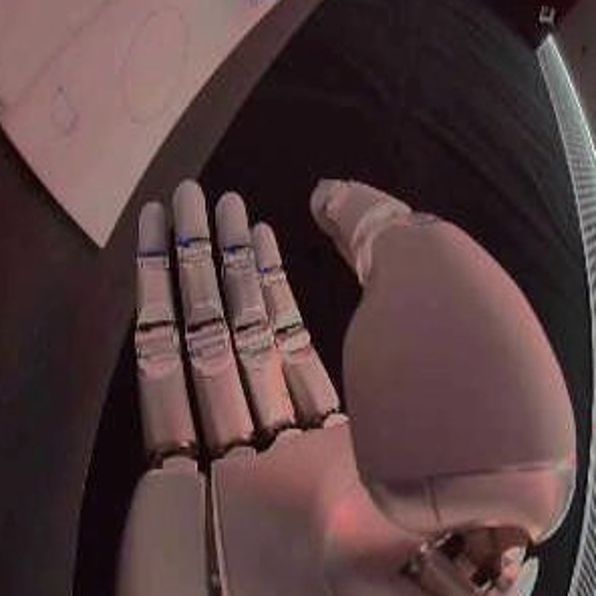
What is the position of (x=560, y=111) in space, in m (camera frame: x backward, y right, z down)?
(-1.517, 2.506, -1.438)

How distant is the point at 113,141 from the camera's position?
0.446 ft

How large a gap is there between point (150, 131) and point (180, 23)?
6.4cm

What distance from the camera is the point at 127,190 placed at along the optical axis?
16.9 centimetres

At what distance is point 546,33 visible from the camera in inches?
59.26

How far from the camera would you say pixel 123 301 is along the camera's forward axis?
230mm

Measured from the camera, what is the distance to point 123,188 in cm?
16.4

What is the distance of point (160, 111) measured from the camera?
6.56 inches

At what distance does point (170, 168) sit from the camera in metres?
0.232

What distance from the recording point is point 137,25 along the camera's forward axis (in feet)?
0.348

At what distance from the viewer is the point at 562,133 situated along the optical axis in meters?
1.513

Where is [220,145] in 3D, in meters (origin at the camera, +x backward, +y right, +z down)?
(-0.310, -0.101, -0.147)

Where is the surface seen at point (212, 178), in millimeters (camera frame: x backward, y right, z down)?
(-306, -105, -112)
